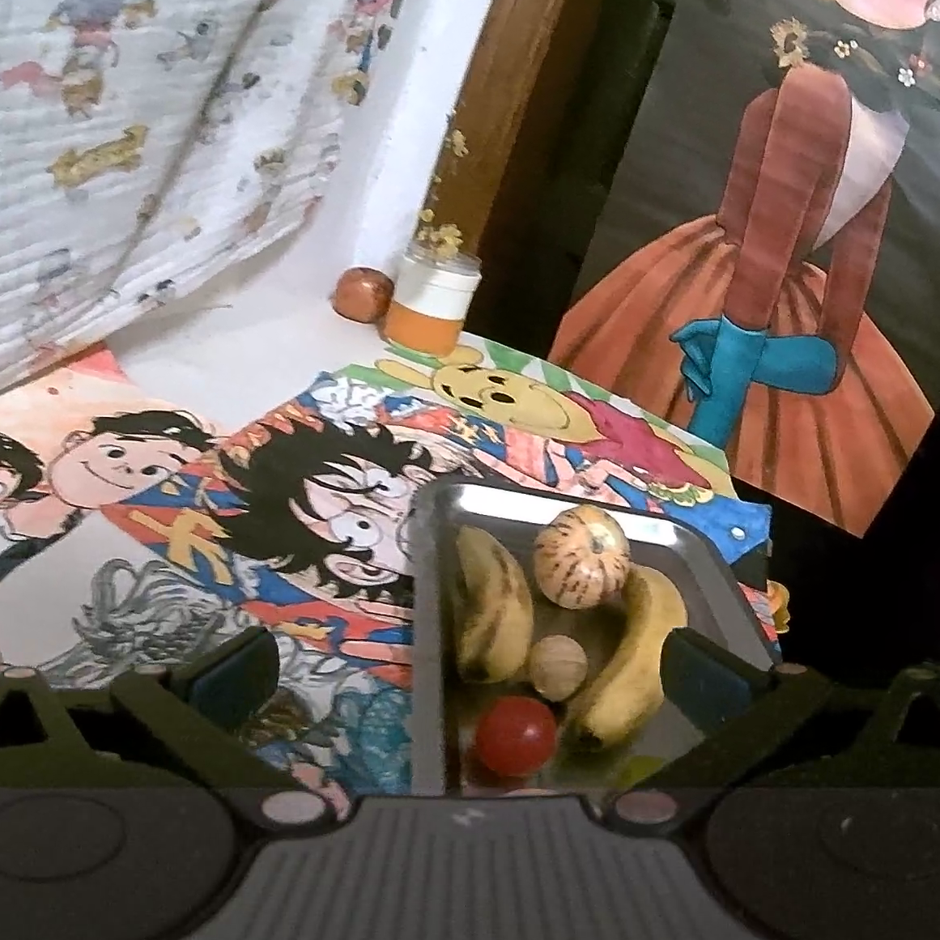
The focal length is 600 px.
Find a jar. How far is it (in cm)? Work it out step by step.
Pixel: (434, 290)
Edges: (394, 289), (467, 311)
Apparent size = √((467 − 394)² + (311 − 289)²) = 76 px
Actual size ≈ 7.7 cm
Depth = focal length × actual size ÷ apparent size = 600 × 7.7 ÷ 76 = 60.8 cm
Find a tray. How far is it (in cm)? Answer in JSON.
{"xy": [444, 706], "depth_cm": 22.3}
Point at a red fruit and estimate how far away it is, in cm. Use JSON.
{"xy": [515, 735], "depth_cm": 20.5}
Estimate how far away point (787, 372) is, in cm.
77.4
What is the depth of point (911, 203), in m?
0.611
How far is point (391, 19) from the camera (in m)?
0.475
